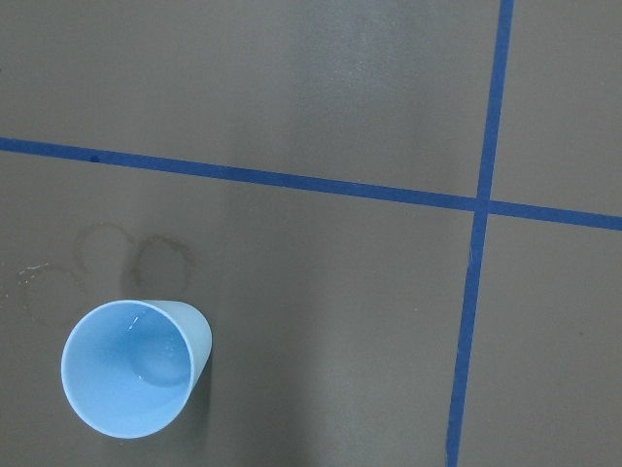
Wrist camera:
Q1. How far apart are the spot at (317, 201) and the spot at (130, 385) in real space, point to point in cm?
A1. 18.3 centimeters or so.

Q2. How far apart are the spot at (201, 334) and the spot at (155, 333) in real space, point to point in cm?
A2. 4.8 centimeters or so.

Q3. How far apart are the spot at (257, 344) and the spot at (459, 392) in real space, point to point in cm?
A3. 15.4 centimeters or so.

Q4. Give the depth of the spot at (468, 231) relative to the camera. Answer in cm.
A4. I'd estimate 33.4 centimeters.

